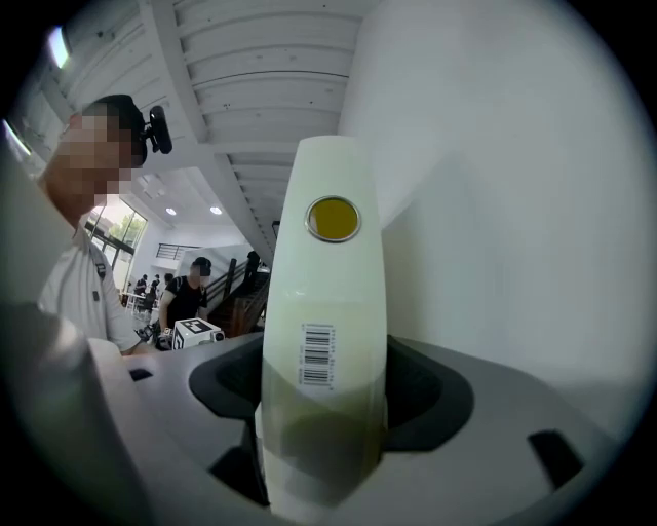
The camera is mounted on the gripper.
Looking through the camera, the surface at <320, 360> is about 0.063 meters away.
Looking through the camera, the surface at <447, 172> is about 0.090 meters away.
Looking through the camera, the surface at <190, 227> is about 4.222 meters away.
Looking through the camera, the surface at <253, 354> is about 0.061 meters away.
Looking through the camera, the surface at <240, 145> is about 1.051 meters away.
